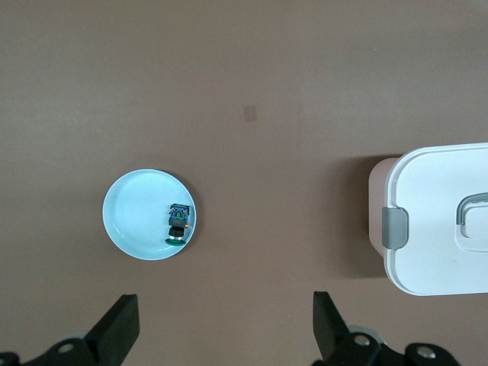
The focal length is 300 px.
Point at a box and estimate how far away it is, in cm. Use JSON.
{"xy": [435, 222], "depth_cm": 44.3}
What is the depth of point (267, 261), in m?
0.617
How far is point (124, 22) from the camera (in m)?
0.550
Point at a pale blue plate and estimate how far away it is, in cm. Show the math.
Pixel: (129, 222)
Endpoints: (102, 215), (196, 215)
Apparent size = 196 - 102 = 94 px
Real size ≈ 18.6 cm
Depth = focal length × real size / apparent size = 300 × 18.6 / 94 = 59.4 cm
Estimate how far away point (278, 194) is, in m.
0.597
